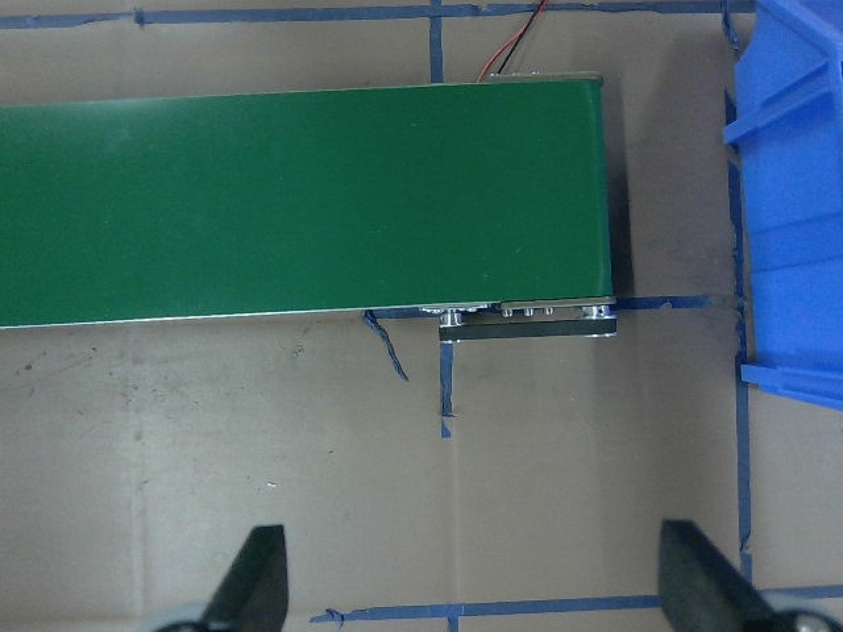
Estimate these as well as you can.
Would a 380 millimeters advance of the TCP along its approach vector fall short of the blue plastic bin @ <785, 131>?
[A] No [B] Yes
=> A
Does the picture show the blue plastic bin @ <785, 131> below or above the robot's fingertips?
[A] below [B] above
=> B
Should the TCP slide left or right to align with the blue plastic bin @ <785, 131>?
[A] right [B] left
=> A
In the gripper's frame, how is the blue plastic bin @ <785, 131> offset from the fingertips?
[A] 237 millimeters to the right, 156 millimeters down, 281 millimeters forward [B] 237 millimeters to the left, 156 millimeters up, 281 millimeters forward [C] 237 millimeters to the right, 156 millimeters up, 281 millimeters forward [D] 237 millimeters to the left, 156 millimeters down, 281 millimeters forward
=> C
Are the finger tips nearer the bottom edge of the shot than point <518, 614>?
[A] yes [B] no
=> B
